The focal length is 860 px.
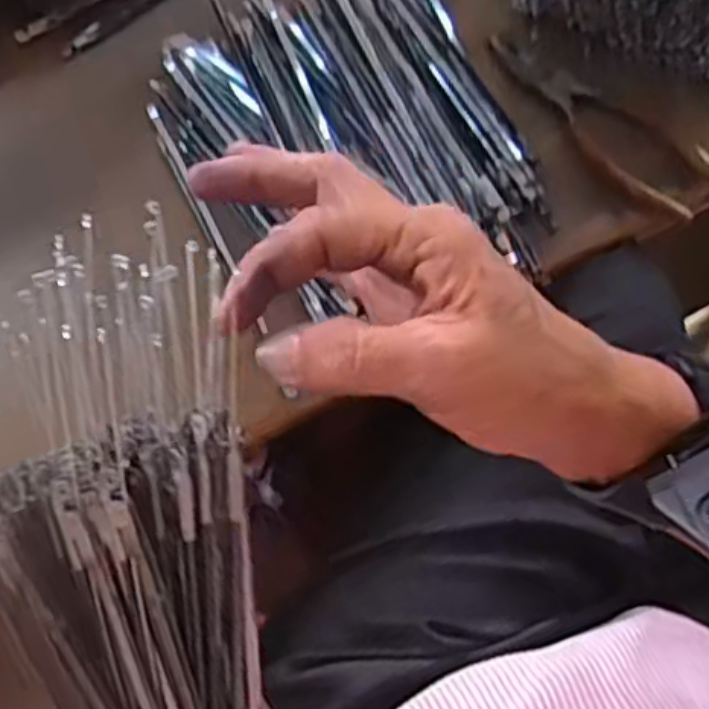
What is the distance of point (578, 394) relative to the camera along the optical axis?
0.894 ft

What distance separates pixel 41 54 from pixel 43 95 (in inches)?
1.13

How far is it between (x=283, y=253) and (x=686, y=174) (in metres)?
0.366

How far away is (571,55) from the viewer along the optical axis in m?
0.555

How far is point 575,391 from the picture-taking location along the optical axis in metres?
0.271

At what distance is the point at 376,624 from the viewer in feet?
1.489

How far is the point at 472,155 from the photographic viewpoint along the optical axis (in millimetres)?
502

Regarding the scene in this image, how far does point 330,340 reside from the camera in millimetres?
257

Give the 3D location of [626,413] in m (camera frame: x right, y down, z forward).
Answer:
(0.083, 0.019, 0.282)

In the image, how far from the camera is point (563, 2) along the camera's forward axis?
523 mm

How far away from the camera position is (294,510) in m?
1.130

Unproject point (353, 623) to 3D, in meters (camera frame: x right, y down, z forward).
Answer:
(-0.003, 0.143, 0.460)

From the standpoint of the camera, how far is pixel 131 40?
51.9 centimetres

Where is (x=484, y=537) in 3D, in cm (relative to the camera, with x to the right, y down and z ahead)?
(6.6, 9.7, 46.6)
